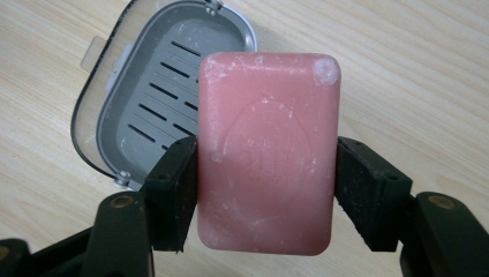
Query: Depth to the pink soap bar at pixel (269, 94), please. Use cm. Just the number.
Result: 8.5
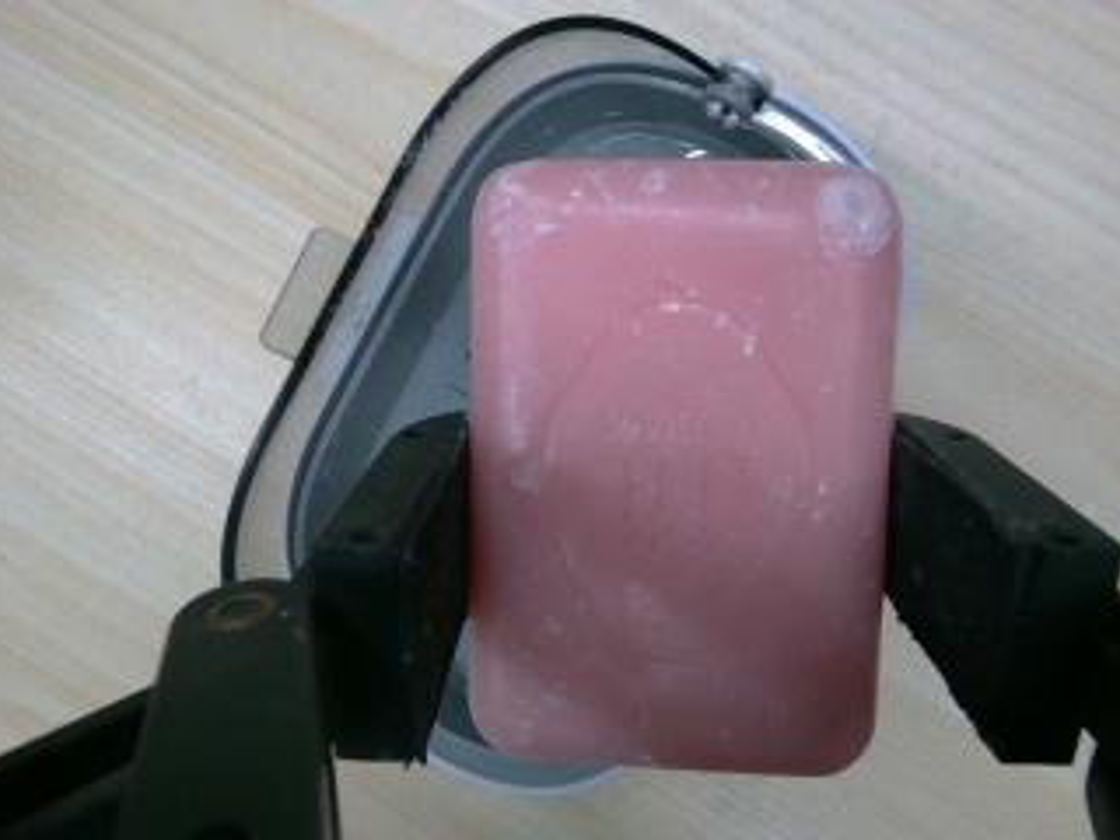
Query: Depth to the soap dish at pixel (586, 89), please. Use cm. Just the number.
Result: 16.2
